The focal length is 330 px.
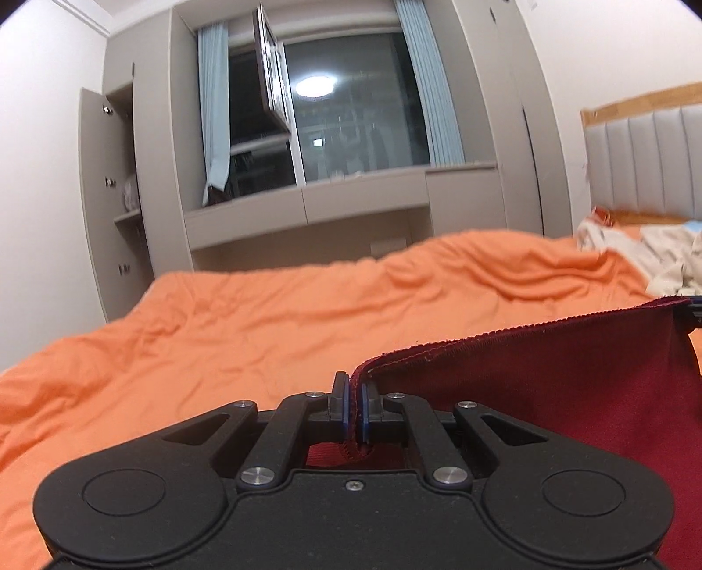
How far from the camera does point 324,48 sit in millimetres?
2123

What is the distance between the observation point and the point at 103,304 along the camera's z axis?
4.819 feet

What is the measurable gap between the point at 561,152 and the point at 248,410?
2.314m

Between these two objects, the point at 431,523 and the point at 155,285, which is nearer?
the point at 431,523

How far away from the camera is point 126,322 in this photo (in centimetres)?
77.6

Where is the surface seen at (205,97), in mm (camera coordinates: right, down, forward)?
(-1065, -1450, 1812)

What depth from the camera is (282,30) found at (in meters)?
1.884

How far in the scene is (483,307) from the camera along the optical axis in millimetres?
708

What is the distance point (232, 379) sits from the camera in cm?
58.8

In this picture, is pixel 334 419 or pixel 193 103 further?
pixel 193 103

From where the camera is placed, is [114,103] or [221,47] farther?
[221,47]

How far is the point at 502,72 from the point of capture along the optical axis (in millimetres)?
1523

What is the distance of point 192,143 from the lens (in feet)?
5.792

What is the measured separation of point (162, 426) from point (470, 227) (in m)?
1.757

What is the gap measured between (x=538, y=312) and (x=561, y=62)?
6.169 ft

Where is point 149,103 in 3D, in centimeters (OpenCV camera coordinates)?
(-124.5, -120.2, 142.0)

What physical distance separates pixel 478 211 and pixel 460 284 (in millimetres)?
1126

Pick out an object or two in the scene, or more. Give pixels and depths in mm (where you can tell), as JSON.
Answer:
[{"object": "padded grey headboard", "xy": [650, 162]}, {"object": "orange bedspread", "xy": [285, 316], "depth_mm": 865}, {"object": "dark red garment", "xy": [549, 386]}]
